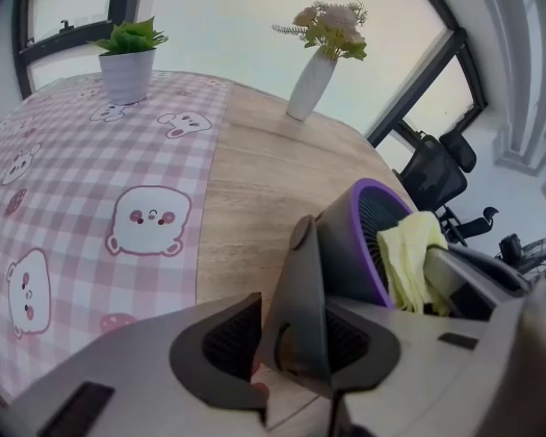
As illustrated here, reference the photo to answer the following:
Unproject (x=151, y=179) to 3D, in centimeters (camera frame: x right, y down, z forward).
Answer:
(-13.6, -4.3, 15.0)

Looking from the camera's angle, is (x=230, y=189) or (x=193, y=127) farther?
(x=193, y=127)

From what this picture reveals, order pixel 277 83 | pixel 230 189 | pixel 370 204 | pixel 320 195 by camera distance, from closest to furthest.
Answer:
pixel 370 204, pixel 230 189, pixel 320 195, pixel 277 83

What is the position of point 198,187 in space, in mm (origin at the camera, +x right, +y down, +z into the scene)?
(-84, -34, 167)

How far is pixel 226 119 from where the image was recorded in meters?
0.27

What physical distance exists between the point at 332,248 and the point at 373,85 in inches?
47.94

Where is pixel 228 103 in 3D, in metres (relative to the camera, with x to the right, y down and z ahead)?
(-0.106, -0.262, 0.306)

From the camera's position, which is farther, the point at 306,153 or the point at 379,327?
the point at 306,153

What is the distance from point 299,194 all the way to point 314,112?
0.47 metres

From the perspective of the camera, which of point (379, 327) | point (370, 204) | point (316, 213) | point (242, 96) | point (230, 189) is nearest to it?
point (379, 327)

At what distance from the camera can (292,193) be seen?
21.8cm

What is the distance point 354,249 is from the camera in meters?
0.09

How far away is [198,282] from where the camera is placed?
12.0 cm

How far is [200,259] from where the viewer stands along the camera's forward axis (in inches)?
5.15

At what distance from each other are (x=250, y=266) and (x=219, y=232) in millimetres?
44

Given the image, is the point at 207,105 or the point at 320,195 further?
the point at 207,105

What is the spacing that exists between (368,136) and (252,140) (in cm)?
119.6

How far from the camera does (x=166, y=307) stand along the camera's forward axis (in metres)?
0.10

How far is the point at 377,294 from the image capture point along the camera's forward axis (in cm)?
7.6

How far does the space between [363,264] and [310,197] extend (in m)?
0.15

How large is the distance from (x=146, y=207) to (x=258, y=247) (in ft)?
0.40

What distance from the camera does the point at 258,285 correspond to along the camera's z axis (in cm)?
13.7

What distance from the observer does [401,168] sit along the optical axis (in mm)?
1268
